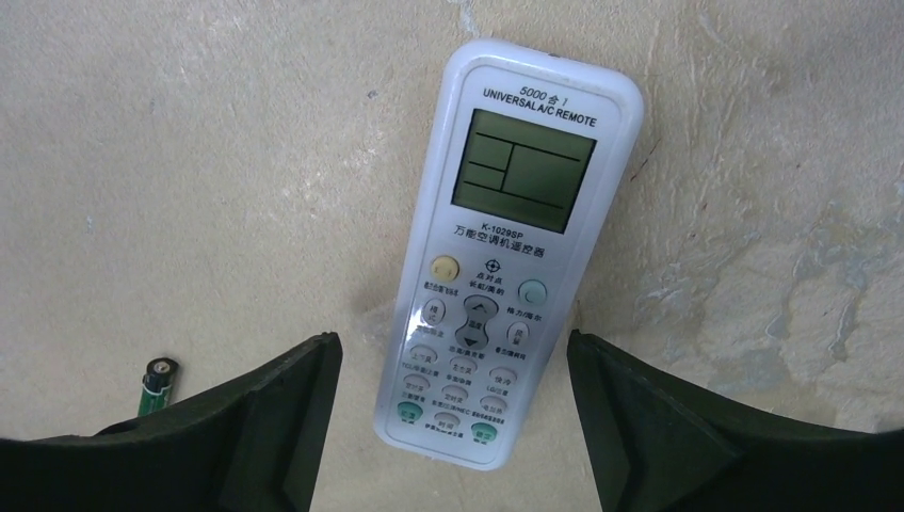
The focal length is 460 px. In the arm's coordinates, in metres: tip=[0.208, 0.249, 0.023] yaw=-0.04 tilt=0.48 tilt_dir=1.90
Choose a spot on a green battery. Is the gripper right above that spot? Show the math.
Green battery: pixel (158, 379)
Going straight down, the gripper lands at: (454, 344)
Gap right in the image ≈ -0.117 m
Gap up in the image ≈ -0.030 m
Image right, in the arm's axes = (cos(yaw), sin(yaw)) = (cos(-0.04), sin(-0.04)) = (0.999, -0.040)
Image up, in the arm's axes = (-sin(yaw), cos(yaw)) = (0.040, 0.999)
Move = gap right × image right + gap up × image up = -0.117 × (0.999, -0.040) + (-0.030) × (0.040, 0.999) = (-0.118, -0.025) m
Goal = tip + move = (0.208, 0.249) + (-0.118, -0.025) = (0.090, 0.224) m
Length of the move = √((-0.118)² + (-0.025)²) = 0.121 m
Lined up (within 0.02 m)? 0.121 ≥ 0.02, so no
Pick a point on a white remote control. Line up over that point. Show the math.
White remote control: pixel (537, 120)
Going straight down, the gripper lands at: (454, 344)
Gap right in the image ≈ 0.022 m
Gap up in the image ≈ 0.069 m
Image right, in the arm's axes = (cos(yaw), sin(yaw)) = (cos(-0.04), sin(-0.04)) = (0.999, -0.040)
Image up, in the arm's axes = (-sin(yaw), cos(yaw)) = (0.040, 0.999)
Move = gap right × image right + gap up × image up = 0.022 × (0.999, -0.040) + 0.069 × (0.040, 0.999) = (0.025, 0.068) m
Goal = tip + move = (0.208, 0.249) + (0.025, 0.068) = (0.233, 0.317) m
Length of the move = √(0.025² + 0.068²) = 0.072 m
Lined up already (within 0.02 m)? 0.072 ≥ 0.02, so no
